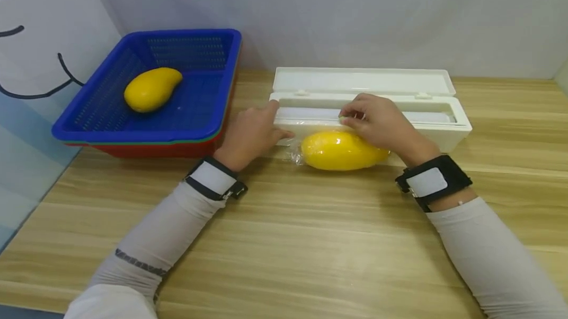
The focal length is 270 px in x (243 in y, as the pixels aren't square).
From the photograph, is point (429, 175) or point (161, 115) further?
point (161, 115)

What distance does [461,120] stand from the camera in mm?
456

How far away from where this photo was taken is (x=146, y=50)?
0.611 metres

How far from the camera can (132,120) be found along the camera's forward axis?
0.542 meters

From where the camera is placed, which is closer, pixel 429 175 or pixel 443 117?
pixel 429 175

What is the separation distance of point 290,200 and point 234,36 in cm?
40.1

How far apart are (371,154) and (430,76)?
0.221 m

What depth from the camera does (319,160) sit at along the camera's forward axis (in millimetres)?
450

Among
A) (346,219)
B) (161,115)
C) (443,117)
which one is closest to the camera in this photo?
(346,219)

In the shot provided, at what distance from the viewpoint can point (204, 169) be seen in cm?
37.7

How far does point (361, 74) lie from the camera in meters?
0.520

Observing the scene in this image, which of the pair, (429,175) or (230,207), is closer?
(429,175)

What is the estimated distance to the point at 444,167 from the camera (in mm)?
350

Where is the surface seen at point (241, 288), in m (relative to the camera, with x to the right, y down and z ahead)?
(-0.058, 0.193, 0.374)

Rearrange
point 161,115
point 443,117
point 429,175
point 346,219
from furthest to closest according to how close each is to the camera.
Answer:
1. point 161,115
2. point 443,117
3. point 346,219
4. point 429,175

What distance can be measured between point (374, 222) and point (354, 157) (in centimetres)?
11.8

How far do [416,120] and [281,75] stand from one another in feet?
0.882

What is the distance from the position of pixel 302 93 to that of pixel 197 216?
0.303 m

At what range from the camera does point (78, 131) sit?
0.451 metres

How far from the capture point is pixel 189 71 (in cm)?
64.8

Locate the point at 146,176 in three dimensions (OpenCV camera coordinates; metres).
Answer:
(-0.258, 0.035, 0.507)

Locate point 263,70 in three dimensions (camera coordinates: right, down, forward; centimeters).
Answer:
(-4.9, -24.1, 65.0)

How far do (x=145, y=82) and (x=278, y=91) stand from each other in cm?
27.5
